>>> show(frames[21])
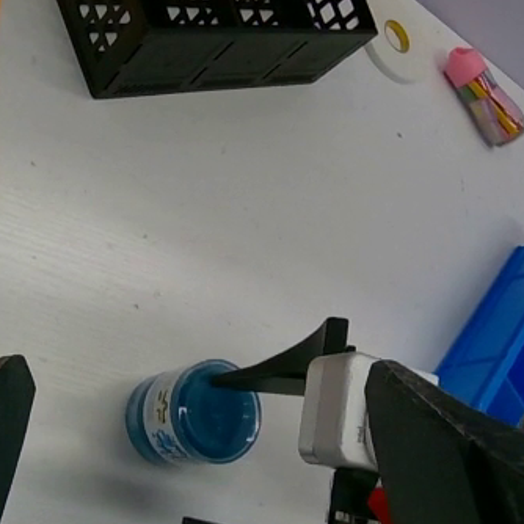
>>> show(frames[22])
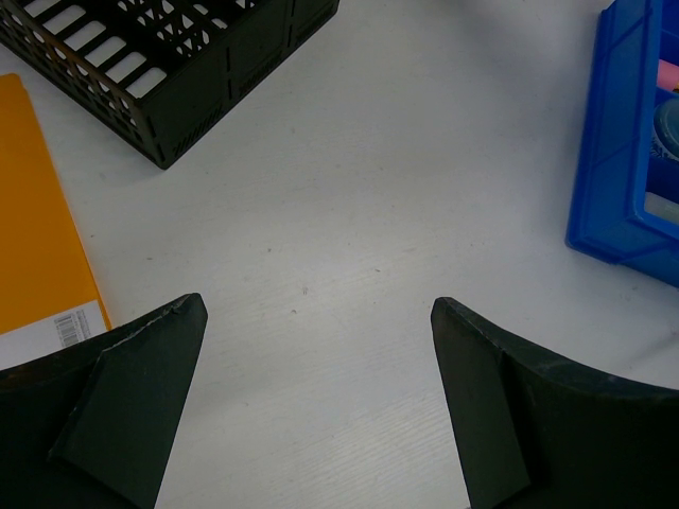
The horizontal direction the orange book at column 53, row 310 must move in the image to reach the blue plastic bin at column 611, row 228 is right.
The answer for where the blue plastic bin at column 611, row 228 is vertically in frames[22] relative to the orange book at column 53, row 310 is up.
